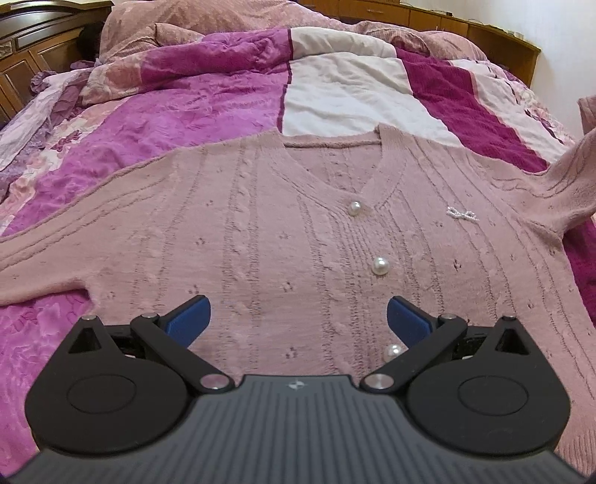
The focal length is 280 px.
Q: How do the spot at (120, 25) and the pink knitted cardigan @ (260, 223) compare, which is closer to the camera?
A: Between the spot at (120, 25) and the pink knitted cardigan @ (260, 223), the one more in the foreground is the pink knitted cardigan @ (260, 223).
Q: What's the camera's distance to the spot at (379, 242)?
A: The spot at (379, 242) appears at a camera distance of 21.8cm.
Q: Report the depth value at the spot at (73, 217).
A: The estimated depth of the spot at (73, 217) from the camera is 24.0cm.
Q: Which is at a greater distance from the camera, the spot at (506, 159) or the spot at (498, 313)?
A: In terms of distance to the camera, between the spot at (506, 159) and the spot at (498, 313) the larger belongs to the spot at (506, 159).
Q: How far away from the viewer does the spot at (285, 131) sit?
A: The depth of the spot at (285, 131) is 37.5cm.
Q: what is distance of the spot at (504, 251) to the camera
A: The distance from the camera to the spot at (504, 251) is 20.9cm.
